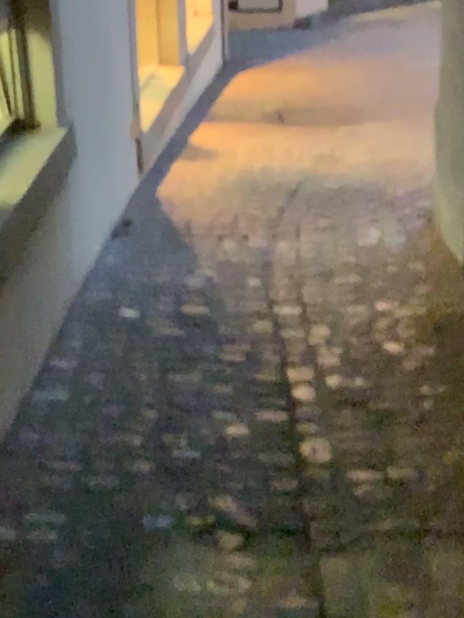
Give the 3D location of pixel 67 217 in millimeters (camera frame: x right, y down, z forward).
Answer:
(-564, -314, 3627)

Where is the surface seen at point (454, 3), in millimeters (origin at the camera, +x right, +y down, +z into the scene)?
(779, -1067, 3689)

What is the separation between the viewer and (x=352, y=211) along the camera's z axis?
4914 mm

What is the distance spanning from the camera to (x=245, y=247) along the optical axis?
4.40m

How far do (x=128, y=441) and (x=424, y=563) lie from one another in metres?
0.85

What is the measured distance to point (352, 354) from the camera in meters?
3.36

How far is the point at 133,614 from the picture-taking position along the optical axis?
2.13 meters

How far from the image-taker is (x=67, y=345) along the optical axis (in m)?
3.38

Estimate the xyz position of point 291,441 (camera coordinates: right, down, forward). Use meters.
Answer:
(0.15, 0.34, 2.82)

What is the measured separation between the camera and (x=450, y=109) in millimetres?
3885

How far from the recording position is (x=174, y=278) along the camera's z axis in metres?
4.01

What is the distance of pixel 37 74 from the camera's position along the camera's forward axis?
3.23 m

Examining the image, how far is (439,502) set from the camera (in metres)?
2.52
